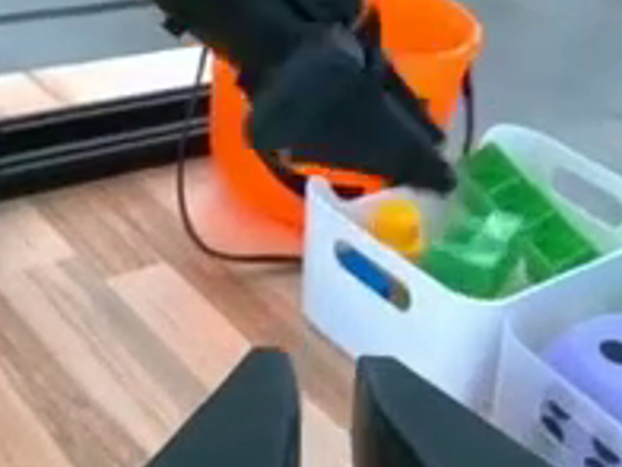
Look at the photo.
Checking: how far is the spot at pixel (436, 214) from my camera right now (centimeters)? 61.2
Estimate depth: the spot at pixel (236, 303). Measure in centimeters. 60.6
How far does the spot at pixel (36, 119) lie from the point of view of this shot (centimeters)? 72.6
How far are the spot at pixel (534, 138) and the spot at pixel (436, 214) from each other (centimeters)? 10.4
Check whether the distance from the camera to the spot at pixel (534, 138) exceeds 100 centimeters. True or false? False
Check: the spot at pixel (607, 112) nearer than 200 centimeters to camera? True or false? False
